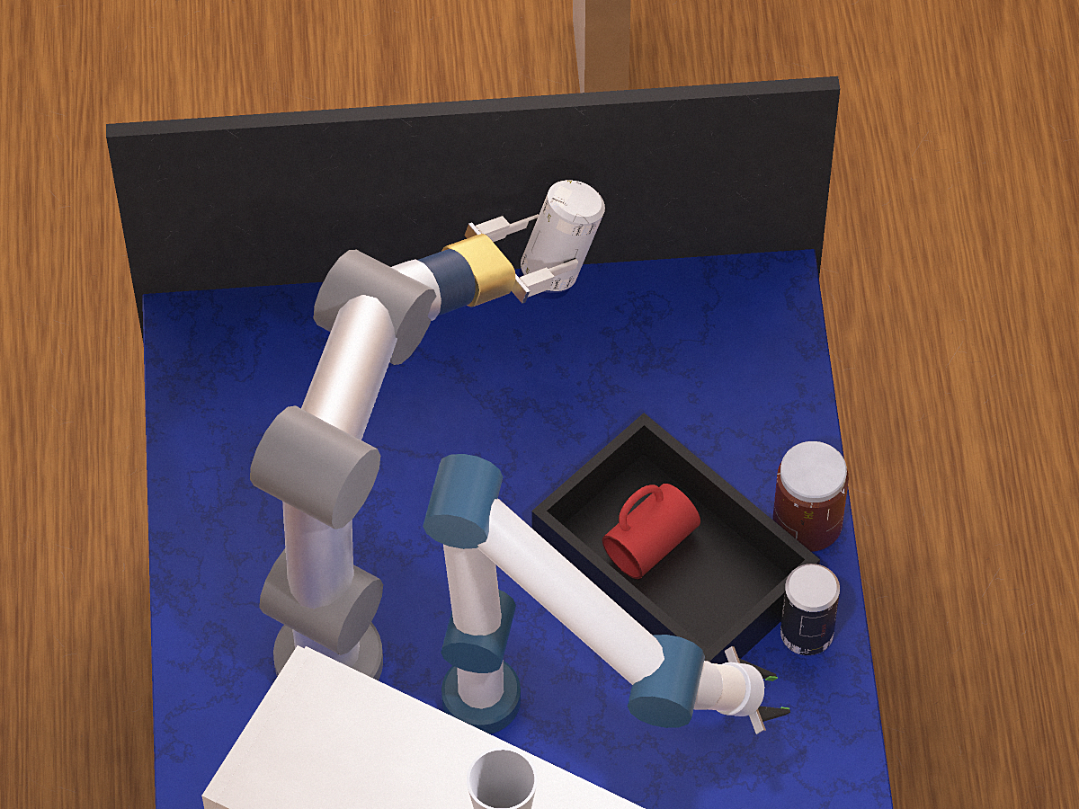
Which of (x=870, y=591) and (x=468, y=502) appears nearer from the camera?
(x=468, y=502)

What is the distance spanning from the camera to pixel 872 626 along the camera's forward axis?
5330 mm

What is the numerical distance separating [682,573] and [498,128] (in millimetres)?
599

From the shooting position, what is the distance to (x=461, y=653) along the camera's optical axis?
14.110 feet

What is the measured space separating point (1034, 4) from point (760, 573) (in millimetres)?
1676

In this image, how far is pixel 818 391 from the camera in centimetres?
471.6

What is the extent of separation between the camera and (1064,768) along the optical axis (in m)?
5.210

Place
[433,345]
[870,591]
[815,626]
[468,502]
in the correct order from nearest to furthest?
[468,502], [815,626], [433,345], [870,591]

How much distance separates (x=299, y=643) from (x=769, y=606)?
1.876 ft

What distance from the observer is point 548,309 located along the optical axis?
4.783 meters

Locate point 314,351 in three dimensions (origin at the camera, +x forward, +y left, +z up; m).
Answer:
(4.752, 0.291, 0.069)

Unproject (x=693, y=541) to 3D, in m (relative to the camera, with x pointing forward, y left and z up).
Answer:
(4.599, -0.193, -0.172)

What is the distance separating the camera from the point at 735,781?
4.429 m

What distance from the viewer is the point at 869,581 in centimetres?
536.9

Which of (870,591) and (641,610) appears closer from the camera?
(641,610)

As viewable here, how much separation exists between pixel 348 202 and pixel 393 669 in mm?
603

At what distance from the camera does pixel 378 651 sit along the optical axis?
4.484 m
